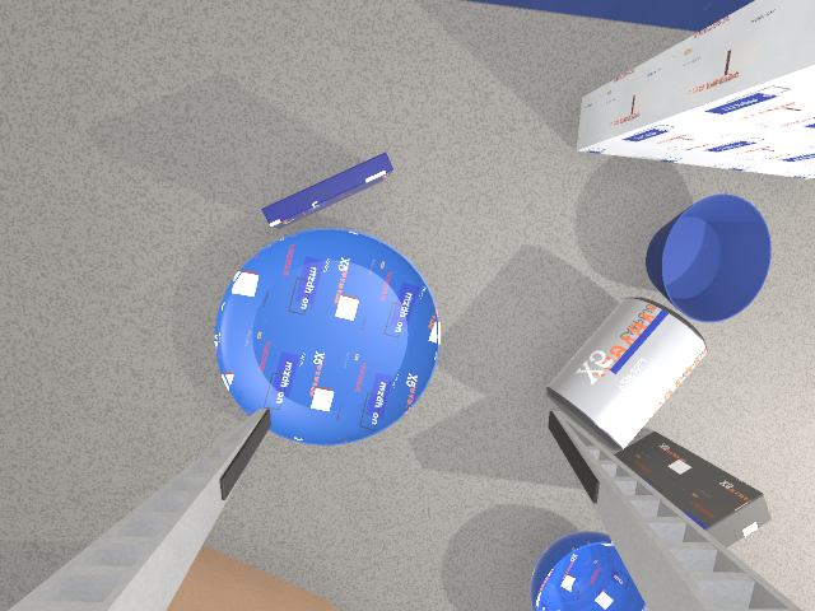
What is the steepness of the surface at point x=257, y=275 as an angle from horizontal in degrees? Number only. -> 25
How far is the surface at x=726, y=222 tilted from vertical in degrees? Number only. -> 25
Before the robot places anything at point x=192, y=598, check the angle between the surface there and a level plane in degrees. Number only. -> 90
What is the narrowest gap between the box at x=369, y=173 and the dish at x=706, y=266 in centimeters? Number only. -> 22.8
